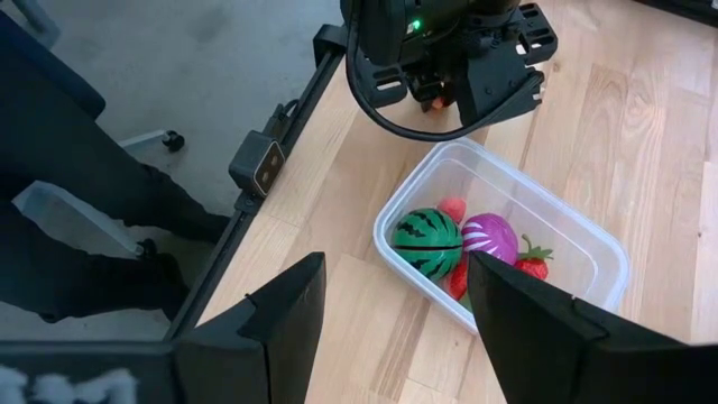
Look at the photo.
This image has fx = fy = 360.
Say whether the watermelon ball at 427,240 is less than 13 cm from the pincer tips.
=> No
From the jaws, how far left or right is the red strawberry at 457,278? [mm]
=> Should be 66 mm right.
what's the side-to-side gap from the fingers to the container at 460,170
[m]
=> Roughly 0.075 m right for the container at 460,170.
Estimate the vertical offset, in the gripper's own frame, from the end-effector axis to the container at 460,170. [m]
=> The gripper's vertical error to the container at 460,170, expressed in its own frame, is 0.027 m down.
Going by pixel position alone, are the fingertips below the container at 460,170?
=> Yes.
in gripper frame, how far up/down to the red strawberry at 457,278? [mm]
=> In the gripper's frame, the vertical correction needed to align with the red strawberry at 457,278 is 101 mm down.
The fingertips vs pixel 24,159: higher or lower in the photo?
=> The fingertips are lower in the photo.
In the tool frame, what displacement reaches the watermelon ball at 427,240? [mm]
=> Go 42 mm right, 71 mm down and 160 mm forward.
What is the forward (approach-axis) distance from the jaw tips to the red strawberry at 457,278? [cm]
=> 15.2 cm in the pointing direction.
